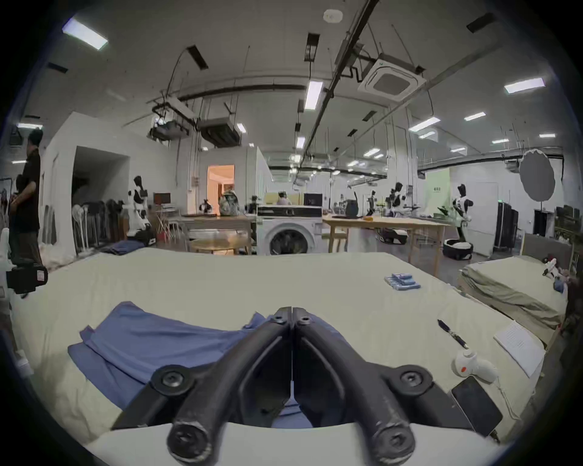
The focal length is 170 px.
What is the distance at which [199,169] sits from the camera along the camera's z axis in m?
5.927

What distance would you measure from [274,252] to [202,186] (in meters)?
5.923

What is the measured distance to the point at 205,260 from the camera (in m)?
0.878

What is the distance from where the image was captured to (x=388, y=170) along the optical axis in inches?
238.16

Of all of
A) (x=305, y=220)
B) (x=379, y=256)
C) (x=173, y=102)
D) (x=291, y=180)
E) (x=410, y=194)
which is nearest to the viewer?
(x=379, y=256)

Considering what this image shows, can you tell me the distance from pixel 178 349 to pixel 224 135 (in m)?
6.152

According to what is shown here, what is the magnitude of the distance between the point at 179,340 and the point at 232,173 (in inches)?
273.33

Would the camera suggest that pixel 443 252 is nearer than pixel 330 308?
No

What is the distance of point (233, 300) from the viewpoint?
51.0 cm

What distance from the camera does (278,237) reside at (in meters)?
1.567

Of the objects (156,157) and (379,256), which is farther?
(156,157)

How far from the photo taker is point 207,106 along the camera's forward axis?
4.912 meters

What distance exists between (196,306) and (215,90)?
15.610ft

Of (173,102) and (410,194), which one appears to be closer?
(173,102)

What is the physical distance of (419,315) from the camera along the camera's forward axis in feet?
1.288

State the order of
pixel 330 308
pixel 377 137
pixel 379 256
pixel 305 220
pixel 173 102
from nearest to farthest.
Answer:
pixel 330 308
pixel 379 256
pixel 305 220
pixel 173 102
pixel 377 137

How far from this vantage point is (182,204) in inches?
211.29

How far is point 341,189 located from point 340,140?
115.75 inches

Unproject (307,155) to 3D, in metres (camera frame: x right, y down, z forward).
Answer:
(0.789, -3.891, 8.112)

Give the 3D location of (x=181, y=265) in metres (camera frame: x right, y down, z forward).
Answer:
(-0.563, 0.165, 0.760)

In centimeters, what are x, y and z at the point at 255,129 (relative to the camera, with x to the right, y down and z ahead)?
(-186.6, -543.8, 788.8)

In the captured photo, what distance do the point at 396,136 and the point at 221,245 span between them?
721.0cm

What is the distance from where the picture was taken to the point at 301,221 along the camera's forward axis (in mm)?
1510
